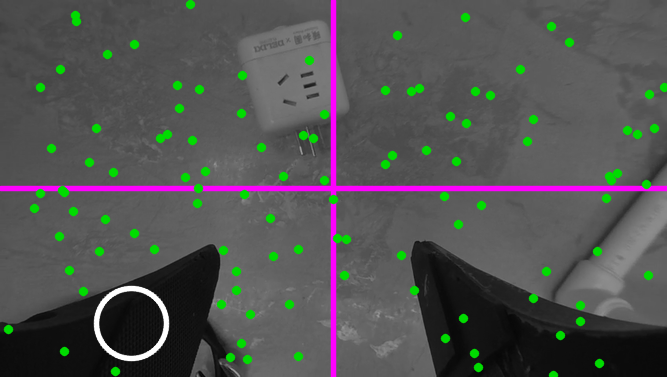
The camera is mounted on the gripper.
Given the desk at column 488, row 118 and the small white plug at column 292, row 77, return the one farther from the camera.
The desk
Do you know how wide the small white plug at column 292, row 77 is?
Approx. 54mm
